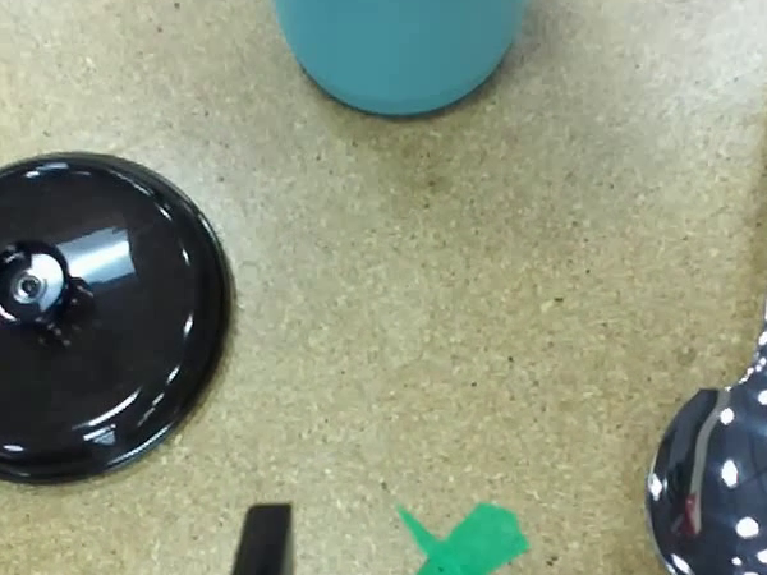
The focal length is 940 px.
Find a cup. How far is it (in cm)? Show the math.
Position in the image: (398, 27)
Edges: (286, 38), (513, 38)
Span in pixels = 513 − 286 = 227 px
Actual span ≈ 7.7 cm
Distance = focal length × actual span ÷ span in pixels = 940 × 7.7 ÷ 227 = 31.9 cm
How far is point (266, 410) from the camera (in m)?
0.32
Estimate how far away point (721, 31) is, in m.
0.34
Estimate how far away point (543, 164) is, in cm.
33.3
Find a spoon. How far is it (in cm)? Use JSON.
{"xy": [744, 477], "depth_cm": 26.7}
